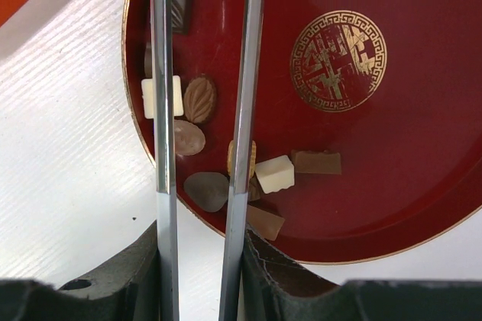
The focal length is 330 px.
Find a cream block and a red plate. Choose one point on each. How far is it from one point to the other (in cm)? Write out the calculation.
Cream block: pixel (274, 171), depth ~ 23.8 cm
Red plate: pixel (391, 80), depth ~ 24.0 cm
Difference across the image ~ 10.9 cm
Depth difference = 24.0 - 23.8 = 0.2 cm
Distance = sqrt(difference across the image**2 + depth difference**2) = sqrt(10.9**2 + 0.2**2) = 10.9 cm
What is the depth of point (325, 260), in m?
0.257
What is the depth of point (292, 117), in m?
0.248
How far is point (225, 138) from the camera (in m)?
0.250
